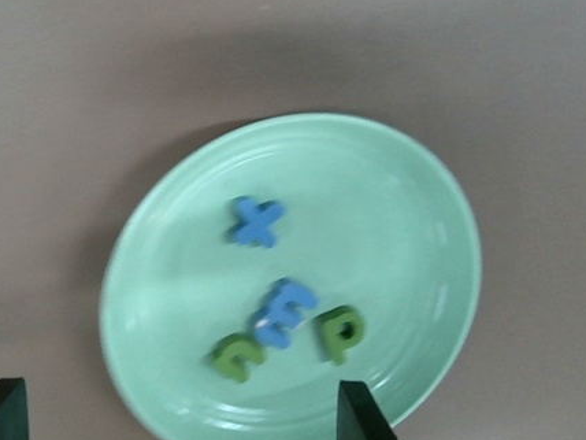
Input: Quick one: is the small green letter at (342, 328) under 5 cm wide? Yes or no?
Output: yes
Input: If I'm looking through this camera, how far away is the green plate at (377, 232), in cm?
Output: Roughly 29.2 cm from the viewpoint.
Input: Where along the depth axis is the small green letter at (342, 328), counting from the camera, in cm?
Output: Looks like 30.6 cm.
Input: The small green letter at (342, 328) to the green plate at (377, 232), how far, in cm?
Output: Just about 6.0 cm.
